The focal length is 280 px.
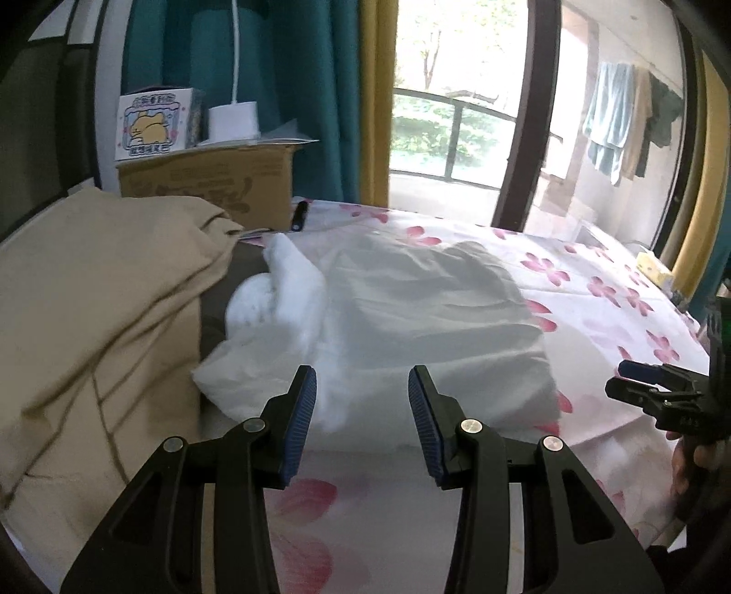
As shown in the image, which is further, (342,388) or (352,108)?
(352,108)

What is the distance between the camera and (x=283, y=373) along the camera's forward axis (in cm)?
16.0

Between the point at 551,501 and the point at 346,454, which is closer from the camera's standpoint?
the point at 551,501

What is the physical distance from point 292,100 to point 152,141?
228 mm

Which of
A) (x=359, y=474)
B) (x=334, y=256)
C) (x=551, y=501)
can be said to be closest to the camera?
(x=551, y=501)

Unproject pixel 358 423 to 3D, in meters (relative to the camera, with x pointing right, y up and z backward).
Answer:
(-0.001, -0.066, -0.143)

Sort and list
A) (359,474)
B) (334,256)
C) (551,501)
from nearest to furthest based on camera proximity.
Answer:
(551,501) → (359,474) → (334,256)

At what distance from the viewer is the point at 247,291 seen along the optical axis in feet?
0.641

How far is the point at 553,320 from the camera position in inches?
11.58

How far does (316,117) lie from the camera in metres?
0.368

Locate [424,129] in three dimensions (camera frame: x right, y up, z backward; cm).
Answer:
(43.3, 116.4, -164.0)

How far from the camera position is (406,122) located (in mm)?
1625

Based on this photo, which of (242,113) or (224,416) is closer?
(224,416)

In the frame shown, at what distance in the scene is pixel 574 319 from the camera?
0.984 feet

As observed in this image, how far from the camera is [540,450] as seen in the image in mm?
60

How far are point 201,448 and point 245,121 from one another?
1.598 feet

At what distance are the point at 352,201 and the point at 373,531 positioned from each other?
482 millimetres

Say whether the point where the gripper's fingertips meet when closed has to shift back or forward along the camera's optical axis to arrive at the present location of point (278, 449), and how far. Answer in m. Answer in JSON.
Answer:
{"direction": "back", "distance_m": 0.062}

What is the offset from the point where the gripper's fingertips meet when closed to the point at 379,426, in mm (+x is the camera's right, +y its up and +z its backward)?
(10, -33, -11)

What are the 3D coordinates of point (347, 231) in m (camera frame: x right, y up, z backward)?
(-0.019, 0.101, -0.408)

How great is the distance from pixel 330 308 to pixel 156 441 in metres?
0.144

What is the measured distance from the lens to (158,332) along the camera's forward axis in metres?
0.136

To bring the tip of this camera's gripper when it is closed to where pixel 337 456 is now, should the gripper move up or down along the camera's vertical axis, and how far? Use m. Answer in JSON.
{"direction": "down", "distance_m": 0.063}

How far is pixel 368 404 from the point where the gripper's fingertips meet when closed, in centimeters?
2.7

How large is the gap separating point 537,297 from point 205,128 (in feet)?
1.955

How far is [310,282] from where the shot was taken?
0.210 meters

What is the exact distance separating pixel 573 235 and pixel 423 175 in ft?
4.445
